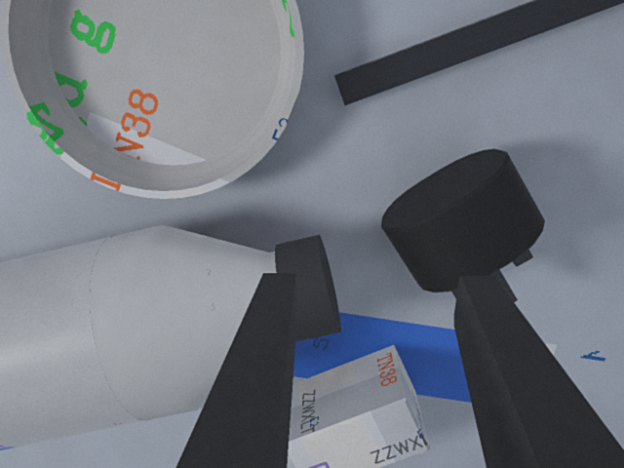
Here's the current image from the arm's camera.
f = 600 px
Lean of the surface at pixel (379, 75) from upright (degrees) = 90
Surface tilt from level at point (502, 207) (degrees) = 26
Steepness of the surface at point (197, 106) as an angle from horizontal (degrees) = 0
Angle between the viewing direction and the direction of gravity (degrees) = 18
